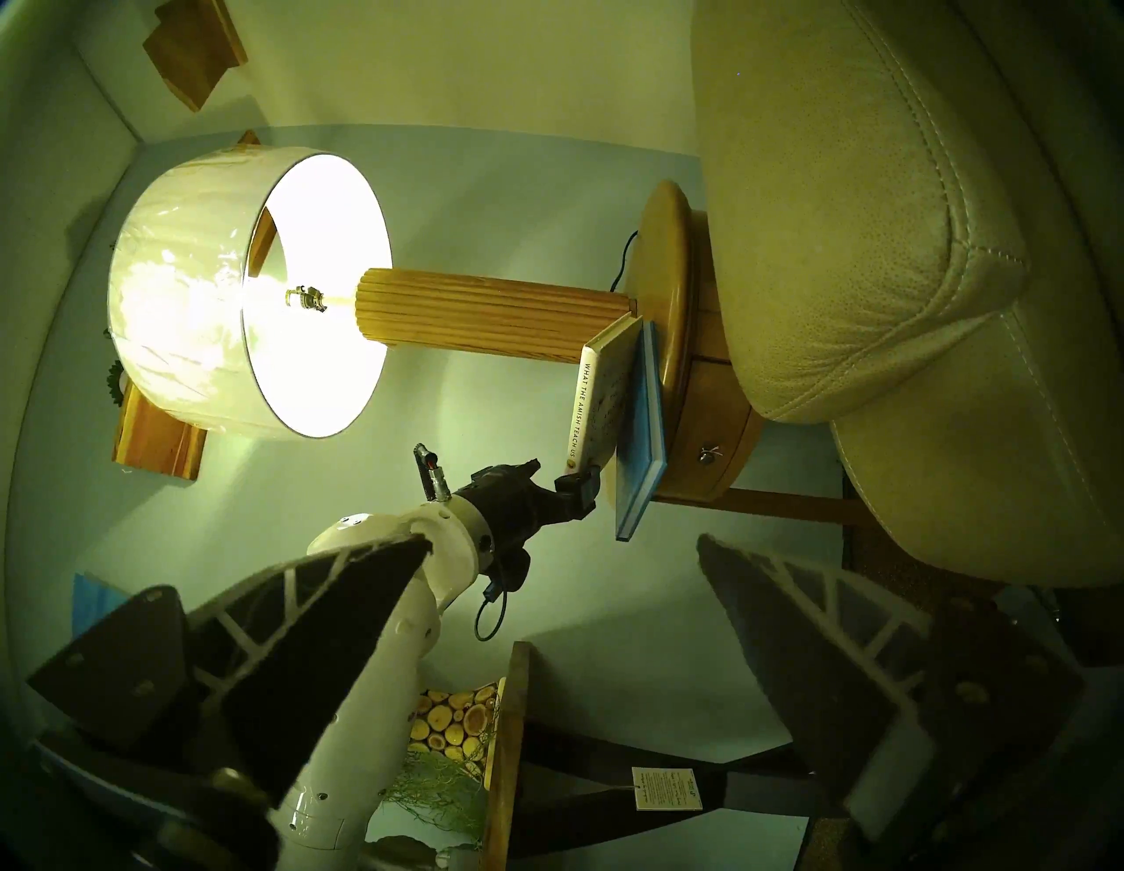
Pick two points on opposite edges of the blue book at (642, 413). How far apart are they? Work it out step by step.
Actual span ≈ 22.1 cm
Endpoints: (640, 519), (644, 322)
Apparent span = √((644 − 640)² + (519 − 322)²) = 197 px
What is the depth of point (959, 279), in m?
0.117
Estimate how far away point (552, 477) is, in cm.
96.8
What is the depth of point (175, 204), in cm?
45.0
